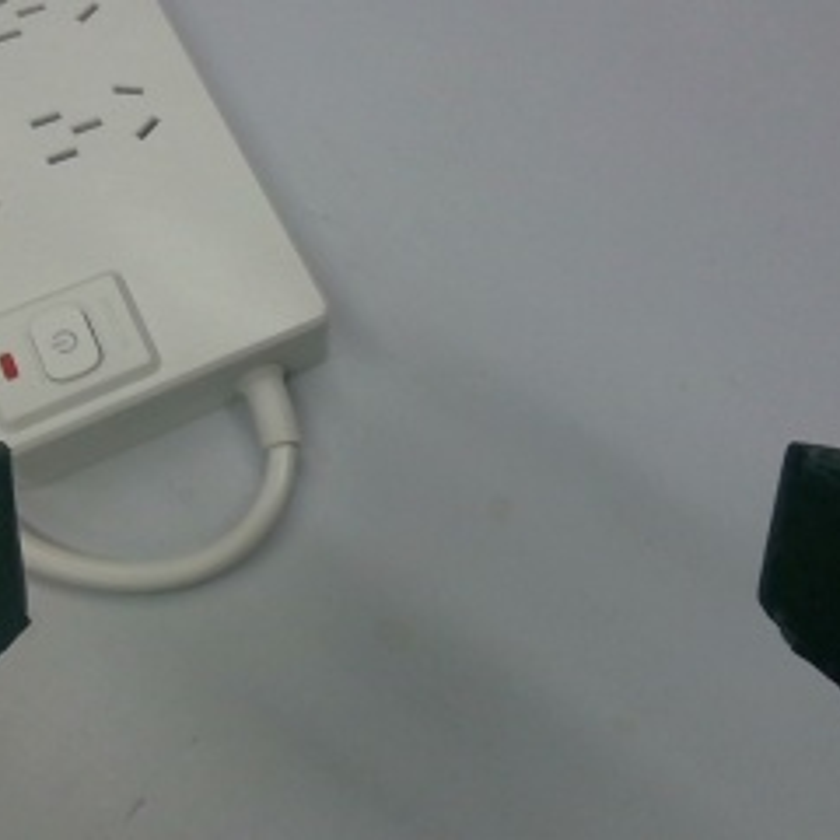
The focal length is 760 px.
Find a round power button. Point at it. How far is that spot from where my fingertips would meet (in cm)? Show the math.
Where the fingertips would meet: at (377, 463), depth ≈ 11.2 cm
Round power button: at (64, 348), depth ≈ 17.3 cm
Forward = object depth - fingertip depth = 17.3 - 11.2 = 6.1 cm
Right of the fingertips ≈ -6.6 cm
Down from the fingertips ≈ -2.3 cm
Distance = √(forward² + right² + down²) = √(6.1² + (-6.6)² + (-2.3)²) = 9.3 cm
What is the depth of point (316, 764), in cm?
17.1
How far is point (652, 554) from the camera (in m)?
0.193
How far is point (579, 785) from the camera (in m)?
0.173
